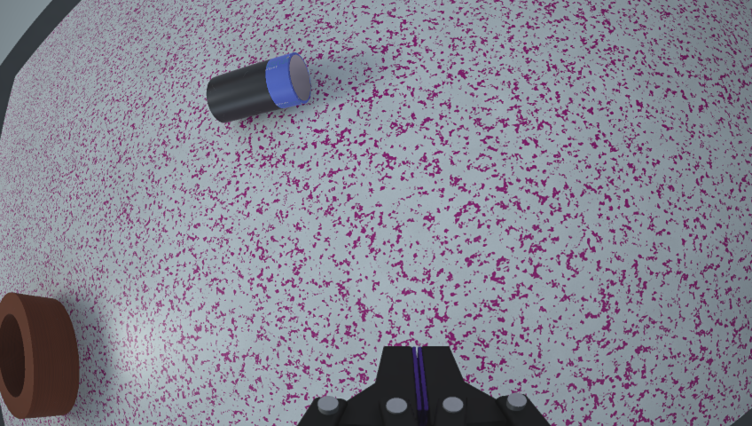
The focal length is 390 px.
For the jaws to point directly at the battery @ 259,88, the camera frame direction is up.
Distance from the claw tips to the roll of tape @ 42,357 is estimated at 30.8 cm.
The horizontal offset in the image from the tool tip to the battery @ 259,88 is 8.4 cm to the left.
Straight-line range from the fingertips to pixel 732,355: 18.3 cm.
The forward offset of the battery @ 259,88 from the gripper's fingertips along the gripper's axis is 14.2 cm.
The left/right gap between the gripper fingers and pixel 64,138 measures 36.9 cm to the left.
